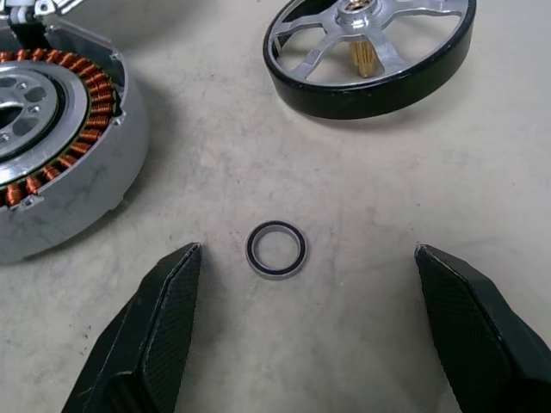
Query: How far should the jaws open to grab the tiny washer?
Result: 19 millimetres.
